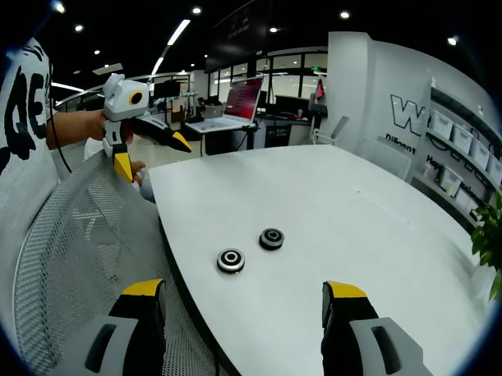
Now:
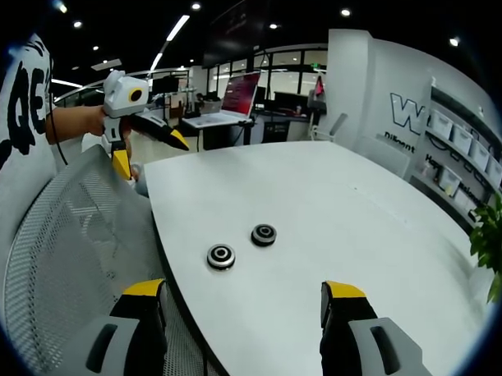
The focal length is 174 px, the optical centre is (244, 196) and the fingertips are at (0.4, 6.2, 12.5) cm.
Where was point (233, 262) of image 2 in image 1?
[242, 266]
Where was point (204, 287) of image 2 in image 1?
[214, 292]
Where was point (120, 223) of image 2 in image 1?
[124, 227]
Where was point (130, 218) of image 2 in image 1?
[134, 222]
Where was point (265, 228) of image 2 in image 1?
[273, 232]
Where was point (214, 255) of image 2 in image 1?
[224, 259]
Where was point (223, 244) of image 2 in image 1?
[233, 248]
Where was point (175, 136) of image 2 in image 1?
[177, 138]
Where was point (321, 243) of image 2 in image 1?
[326, 246]
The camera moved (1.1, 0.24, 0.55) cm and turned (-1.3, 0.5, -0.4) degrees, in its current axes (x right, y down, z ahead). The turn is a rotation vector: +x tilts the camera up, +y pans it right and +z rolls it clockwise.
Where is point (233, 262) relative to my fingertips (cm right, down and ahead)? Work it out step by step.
Same point in image 1: (242, 266)
Lens distortion: small
With the camera's turn undone = (242, 266) rotated by (1.3, -0.5, 0.4) degrees = (240, 261)
Parallax in x = 240 − 233 = 7 px, too small to triangulate
Estimated depth ≈ 24.9 cm
Right of the camera ≈ -1.7 cm
Down from the camera ≈ 10.1 cm
From the fingertips = (right, down, depth) − fingertips = (-1.7, 10.1, 24.9) − (0.4, 6.2, 12.5) = (-2.1, 3.9, 12.4) cm
Would the fingertips close on that exact spot? no
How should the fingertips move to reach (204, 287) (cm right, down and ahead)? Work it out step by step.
Same point in image 1: (214, 292)
Lens distortion: too large to triangulate
Estimated depth ≈ 21.9 cm
Right of the camera ≈ -5.7 cm
Down from the camera ≈ 13.0 cm
From the fingertips = (right, down, depth) − fingertips = (-5.7, 13.0, 21.9) − (0.4, 6.2, 12.5) = (-6.1, 6.8, 9.4) cm
Would the fingertips close on that exact spot? no
